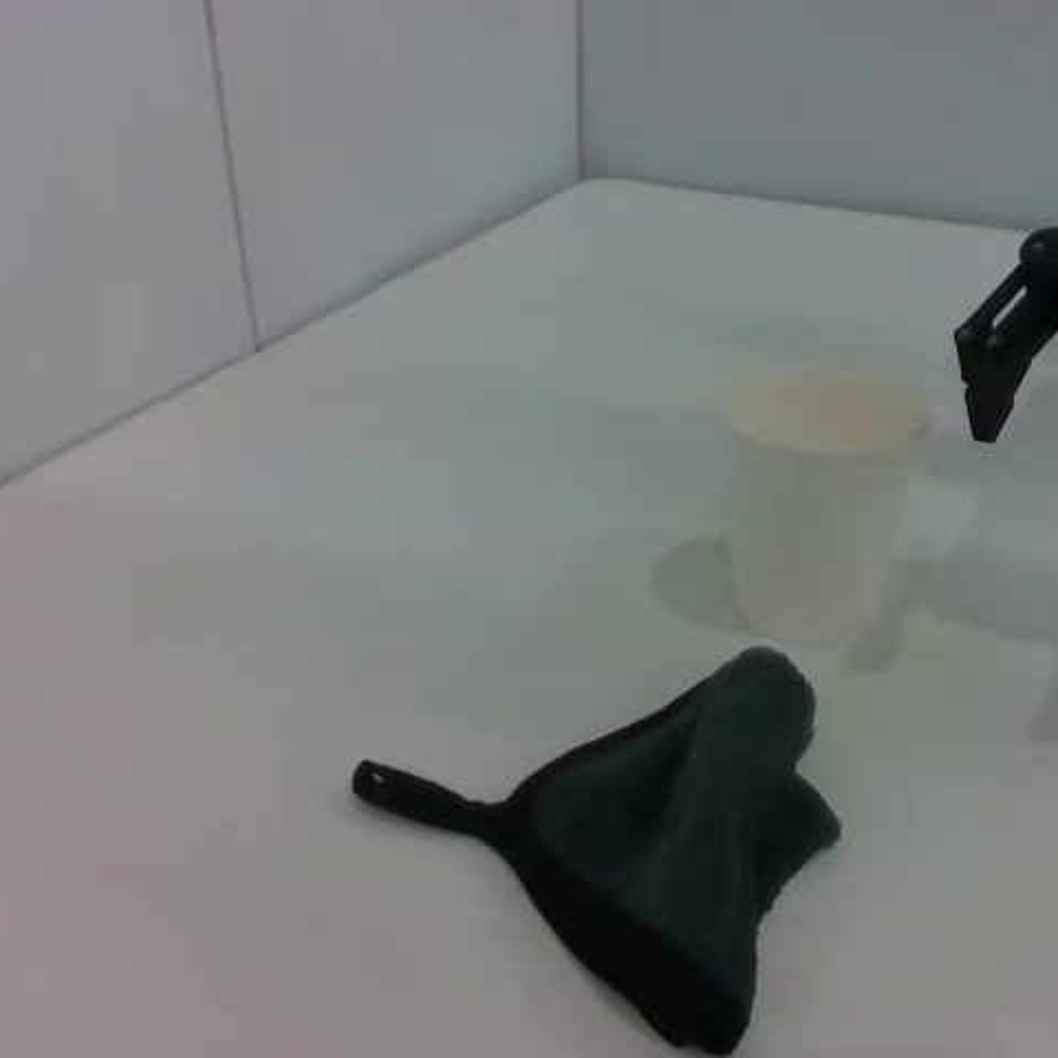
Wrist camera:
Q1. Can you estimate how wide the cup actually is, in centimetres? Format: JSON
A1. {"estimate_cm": 5.8}

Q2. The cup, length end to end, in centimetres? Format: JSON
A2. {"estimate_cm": 9.8}

